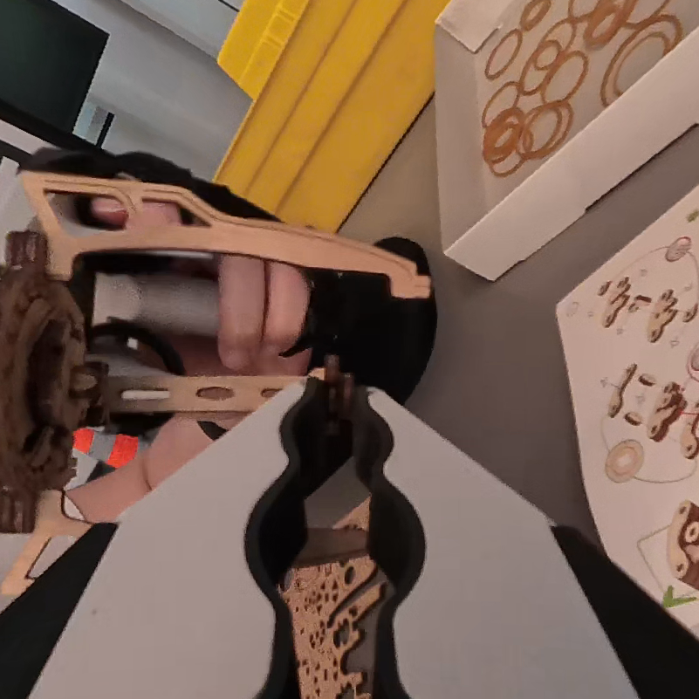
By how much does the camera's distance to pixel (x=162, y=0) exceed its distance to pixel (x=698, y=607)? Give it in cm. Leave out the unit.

227.6

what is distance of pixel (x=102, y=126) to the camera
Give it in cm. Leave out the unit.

283.9

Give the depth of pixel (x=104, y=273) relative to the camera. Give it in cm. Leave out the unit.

26.1

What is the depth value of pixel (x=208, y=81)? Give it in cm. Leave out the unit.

278.7

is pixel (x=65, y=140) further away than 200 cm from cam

No.

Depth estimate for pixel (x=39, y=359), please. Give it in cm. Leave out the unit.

14.1

